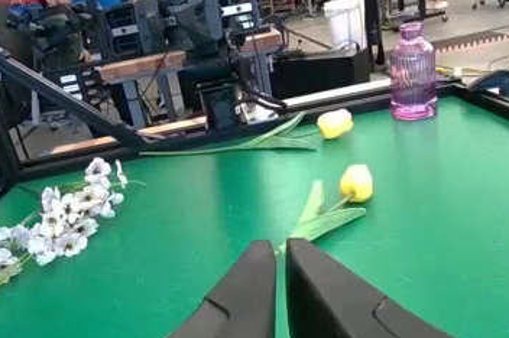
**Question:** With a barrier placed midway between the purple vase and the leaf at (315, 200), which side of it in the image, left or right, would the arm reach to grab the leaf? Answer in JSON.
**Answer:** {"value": "left"}

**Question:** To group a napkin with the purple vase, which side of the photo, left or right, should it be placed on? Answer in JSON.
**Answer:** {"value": "right"}

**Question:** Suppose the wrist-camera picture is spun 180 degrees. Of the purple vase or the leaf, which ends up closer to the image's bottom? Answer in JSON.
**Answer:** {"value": "the purple vase"}

